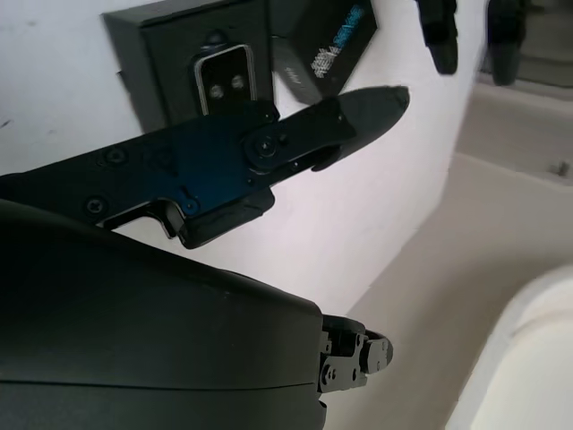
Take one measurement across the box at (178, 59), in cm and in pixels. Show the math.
Real size ~ 8.7 cm
Opposite edges: (120, 74), (269, 36)
Size in the image = sqrt((269 - 120)**2 + (74 - 36)**2) = 154 px
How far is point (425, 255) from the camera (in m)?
0.803
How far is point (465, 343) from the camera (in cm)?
67.9
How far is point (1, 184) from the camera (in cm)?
6.0
